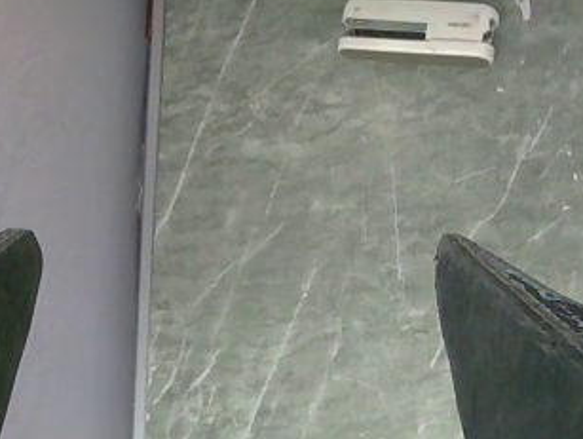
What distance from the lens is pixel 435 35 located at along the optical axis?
48.9cm

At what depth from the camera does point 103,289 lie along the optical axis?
57.1 cm

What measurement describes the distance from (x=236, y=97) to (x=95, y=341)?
0.211m

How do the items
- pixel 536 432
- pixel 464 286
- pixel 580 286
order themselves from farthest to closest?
pixel 580 286 → pixel 464 286 → pixel 536 432

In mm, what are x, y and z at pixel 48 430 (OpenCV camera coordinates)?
(-165, 142, 510)

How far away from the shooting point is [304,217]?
1.771ft

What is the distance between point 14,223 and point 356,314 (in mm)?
236

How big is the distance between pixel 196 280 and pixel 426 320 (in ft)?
0.568

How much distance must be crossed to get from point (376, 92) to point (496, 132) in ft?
0.288

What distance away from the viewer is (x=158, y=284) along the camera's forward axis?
57.6cm

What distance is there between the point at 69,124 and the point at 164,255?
0.406ft

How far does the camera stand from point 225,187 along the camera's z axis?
0.563 meters

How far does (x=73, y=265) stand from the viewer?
0.536 meters

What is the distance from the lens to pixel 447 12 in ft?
1.601

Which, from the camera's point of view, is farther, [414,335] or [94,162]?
[94,162]

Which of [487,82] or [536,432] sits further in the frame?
[487,82]

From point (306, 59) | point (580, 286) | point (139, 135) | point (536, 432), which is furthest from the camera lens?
point (139, 135)

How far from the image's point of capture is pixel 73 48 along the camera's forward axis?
0.533 metres

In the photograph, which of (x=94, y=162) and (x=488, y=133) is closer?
(x=488, y=133)

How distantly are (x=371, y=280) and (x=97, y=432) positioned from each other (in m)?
0.235

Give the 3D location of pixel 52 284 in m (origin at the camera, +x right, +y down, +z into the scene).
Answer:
(-0.165, 0.044, 0.512)

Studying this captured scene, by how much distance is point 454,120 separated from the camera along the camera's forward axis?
508 mm

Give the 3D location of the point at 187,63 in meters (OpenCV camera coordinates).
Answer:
(-0.083, -0.124, 0.583)
